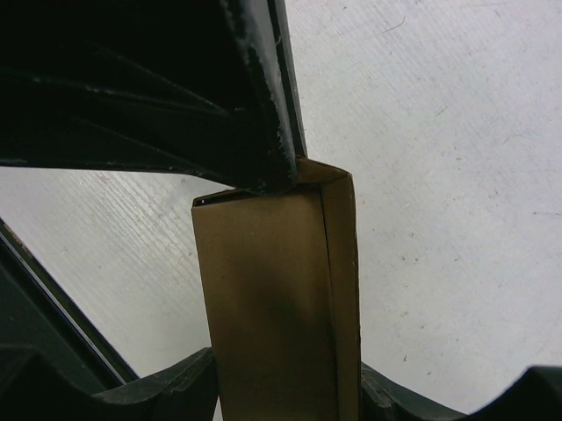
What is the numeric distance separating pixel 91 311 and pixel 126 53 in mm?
216

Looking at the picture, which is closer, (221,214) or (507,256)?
(221,214)

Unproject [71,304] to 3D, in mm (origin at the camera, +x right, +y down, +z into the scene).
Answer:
(-136, 63, 224)

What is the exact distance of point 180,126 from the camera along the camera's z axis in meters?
0.076

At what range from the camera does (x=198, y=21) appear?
0.175 ft

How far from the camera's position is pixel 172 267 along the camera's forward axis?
0.229m

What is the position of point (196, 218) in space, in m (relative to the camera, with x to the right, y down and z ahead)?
(-0.030, 0.003, 0.124)

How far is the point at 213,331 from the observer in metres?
0.129

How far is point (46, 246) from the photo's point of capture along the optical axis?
0.222 meters

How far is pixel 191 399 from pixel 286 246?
2.14 inches

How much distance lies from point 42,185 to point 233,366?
181mm

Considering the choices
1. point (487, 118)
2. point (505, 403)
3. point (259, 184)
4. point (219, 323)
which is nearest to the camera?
point (505, 403)

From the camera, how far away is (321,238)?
0.113 m

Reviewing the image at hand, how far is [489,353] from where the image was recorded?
0.813ft

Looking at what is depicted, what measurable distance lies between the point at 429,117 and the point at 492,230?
0.093 m

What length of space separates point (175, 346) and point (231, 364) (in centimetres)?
12.0

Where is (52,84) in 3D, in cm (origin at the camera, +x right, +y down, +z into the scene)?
(-4.0, -2.2, 6.1)

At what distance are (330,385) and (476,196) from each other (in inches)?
7.44

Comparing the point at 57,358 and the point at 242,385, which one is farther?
the point at 57,358

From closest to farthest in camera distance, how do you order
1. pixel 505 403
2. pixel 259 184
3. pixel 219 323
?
pixel 505 403
pixel 259 184
pixel 219 323

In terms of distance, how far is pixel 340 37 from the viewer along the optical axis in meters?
0.235

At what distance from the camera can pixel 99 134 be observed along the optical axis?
0.238 ft
